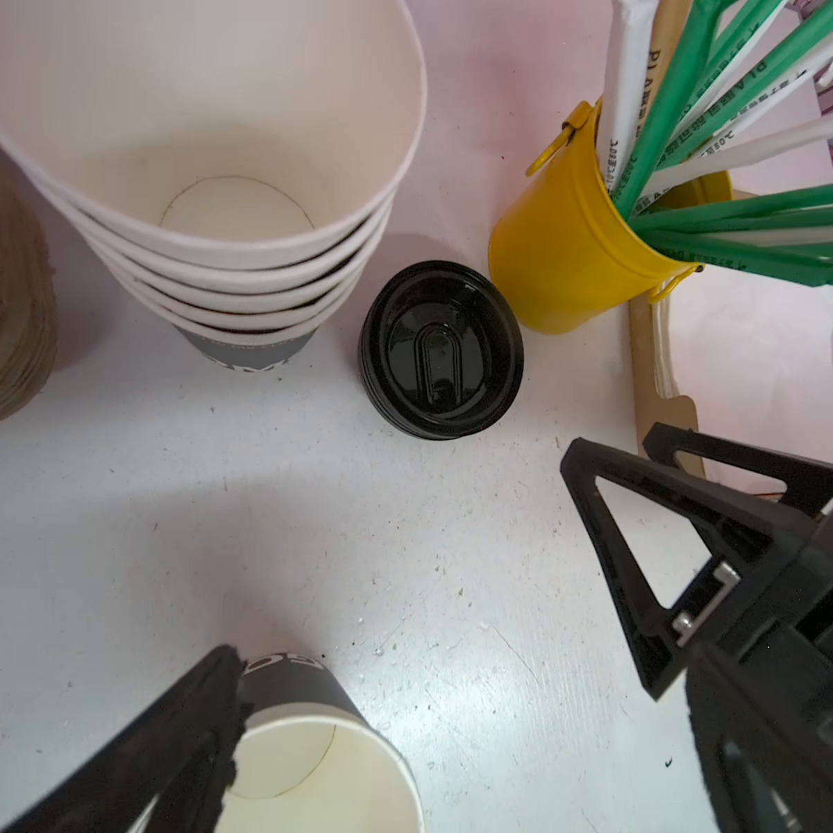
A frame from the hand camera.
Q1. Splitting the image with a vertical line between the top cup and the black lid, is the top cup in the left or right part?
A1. Left.

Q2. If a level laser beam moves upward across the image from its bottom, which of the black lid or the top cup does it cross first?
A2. The black lid.

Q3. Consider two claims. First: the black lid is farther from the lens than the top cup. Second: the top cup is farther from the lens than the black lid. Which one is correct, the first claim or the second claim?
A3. The first claim.

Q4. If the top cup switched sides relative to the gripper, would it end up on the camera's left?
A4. No.

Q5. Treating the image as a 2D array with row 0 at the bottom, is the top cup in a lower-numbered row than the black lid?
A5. No.

